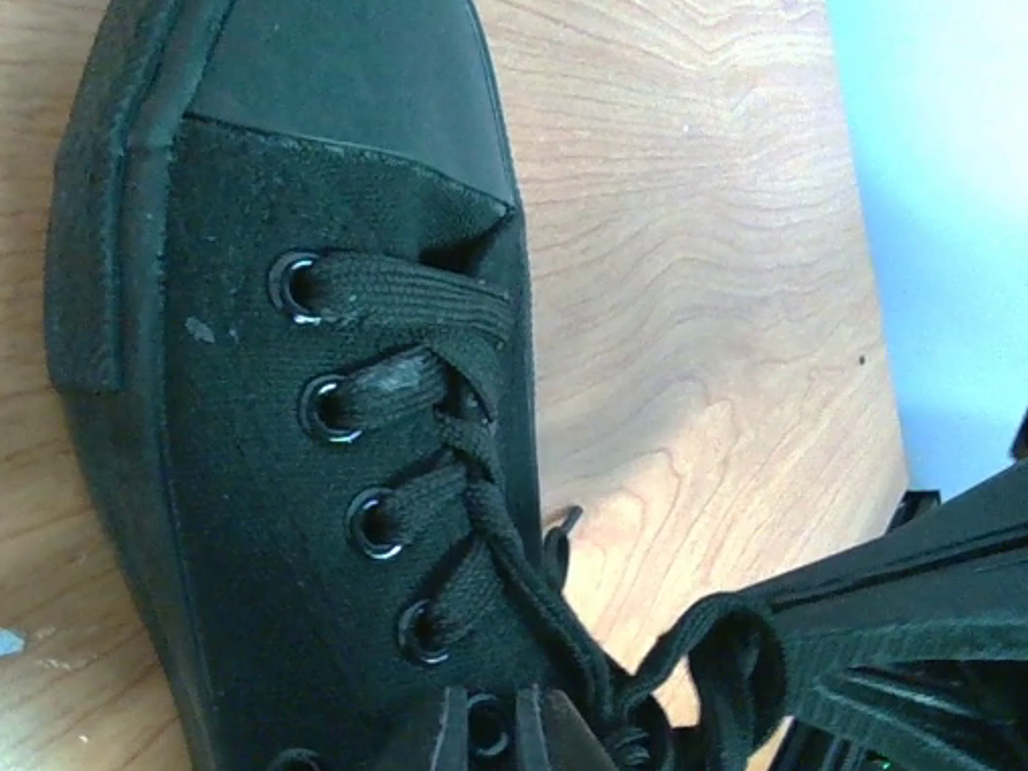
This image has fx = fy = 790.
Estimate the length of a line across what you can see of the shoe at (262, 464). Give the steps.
Real span ≈ 7.8 cm
Opposite edges: (100, 511), (530, 387)
Apparent span = √((530 - 100)² + (511 - 387)²) = 448 px
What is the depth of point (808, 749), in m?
0.358
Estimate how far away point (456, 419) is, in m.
0.120
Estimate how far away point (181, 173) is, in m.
0.098
